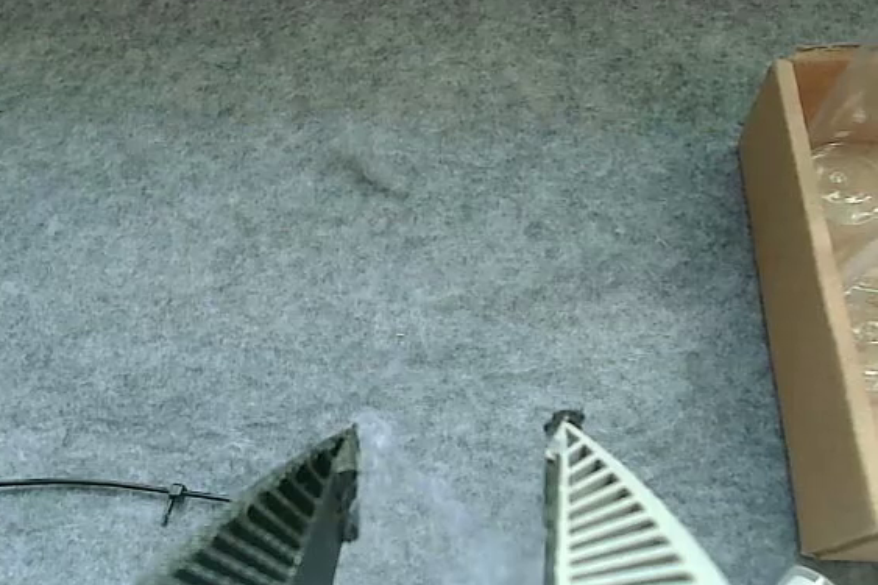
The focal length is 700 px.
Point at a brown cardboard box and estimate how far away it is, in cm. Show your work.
Position in the image: (813, 317)
Opposite edges: (792, 57), (827, 557)
Span in the image = sqrt((827 - 792)^2 + (557 - 57)^2) = 501 px
Actual span ≈ 15.3 cm
Distance from the camera = focal length * actual span / span in the image = 700 * 15.3 / 501 = 21.4 cm
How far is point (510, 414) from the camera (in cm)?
22.9
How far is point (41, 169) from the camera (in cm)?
29.2
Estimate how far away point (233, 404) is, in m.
0.24
